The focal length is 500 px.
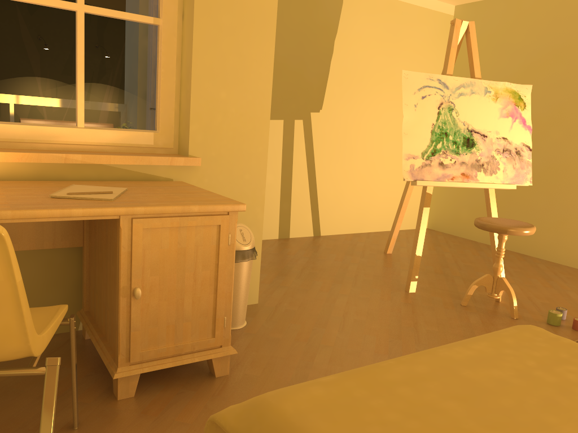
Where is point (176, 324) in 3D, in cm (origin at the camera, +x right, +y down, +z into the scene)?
(-42, 41, 189)

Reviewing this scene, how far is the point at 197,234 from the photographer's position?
1869 mm

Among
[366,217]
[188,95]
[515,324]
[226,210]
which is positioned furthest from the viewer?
[366,217]

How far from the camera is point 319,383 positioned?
3.95 feet

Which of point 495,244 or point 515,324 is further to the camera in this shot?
point 495,244

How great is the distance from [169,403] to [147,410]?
80 millimetres

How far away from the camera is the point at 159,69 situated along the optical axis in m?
2.49

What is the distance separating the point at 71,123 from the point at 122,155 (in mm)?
292

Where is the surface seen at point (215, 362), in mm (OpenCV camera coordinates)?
(-297, 589, 2020)

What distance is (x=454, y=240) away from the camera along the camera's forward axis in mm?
5121

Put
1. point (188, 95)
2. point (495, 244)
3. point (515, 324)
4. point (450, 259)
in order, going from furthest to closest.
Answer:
1. point (450, 259)
2. point (495, 244)
3. point (515, 324)
4. point (188, 95)

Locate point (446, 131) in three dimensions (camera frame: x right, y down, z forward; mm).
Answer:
(1050, -571, 3344)

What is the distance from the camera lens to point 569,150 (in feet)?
14.2

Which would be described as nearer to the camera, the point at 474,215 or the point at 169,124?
the point at 169,124

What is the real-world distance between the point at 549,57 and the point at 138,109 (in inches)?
148

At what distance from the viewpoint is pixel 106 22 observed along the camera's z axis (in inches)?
91.8

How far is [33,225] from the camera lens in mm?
2118

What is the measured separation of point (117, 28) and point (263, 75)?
0.75 meters

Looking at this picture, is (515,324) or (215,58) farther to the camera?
(515,324)

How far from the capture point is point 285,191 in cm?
455

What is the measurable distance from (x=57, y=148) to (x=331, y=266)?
216cm

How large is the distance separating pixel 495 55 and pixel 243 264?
3772 millimetres

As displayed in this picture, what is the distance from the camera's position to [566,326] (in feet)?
9.57
